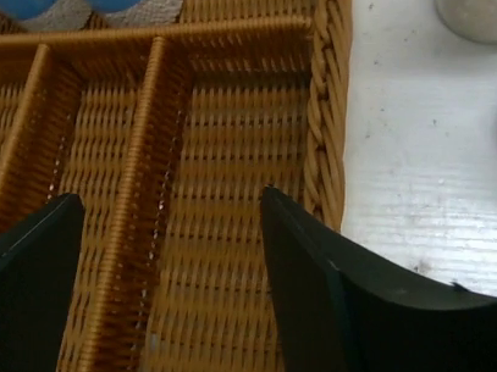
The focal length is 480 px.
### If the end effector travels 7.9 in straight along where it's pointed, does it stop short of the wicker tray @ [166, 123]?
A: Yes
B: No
B

